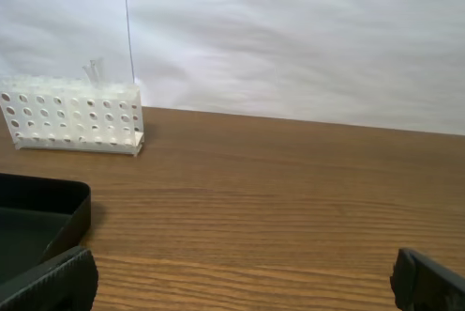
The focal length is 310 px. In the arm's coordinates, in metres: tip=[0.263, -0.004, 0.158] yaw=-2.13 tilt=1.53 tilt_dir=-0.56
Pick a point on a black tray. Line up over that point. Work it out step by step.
Black tray: pixel (26, 224)
Where the gripper would land: below the picture
Error right in the picture ≈ -0.223 m
Error up in the picture ≈ 0.179 m
Picture right, in the arm's axes = (cos(yaw), sin(yaw)) = (cos(-2.13), sin(-2.13)) = (-0.531, -0.848)
Picture up, in the arm's axes = (-sin(yaw), cos(yaw)) = (0.848, -0.531)
Move = error right × picture right + error up × picture up = -0.223 × (-0.531, -0.848) + 0.179 × (0.848, -0.531) = (0.270, 0.094) m
New position = tip + move = (0.263, -0.004) + (0.270, 0.094) = (0.533, 0.090) m
Distance to move = √(0.270² + 0.094²) = 0.286 m
Already lined up (within 0.02 m)? 0.286 ≥ 0.02, so no
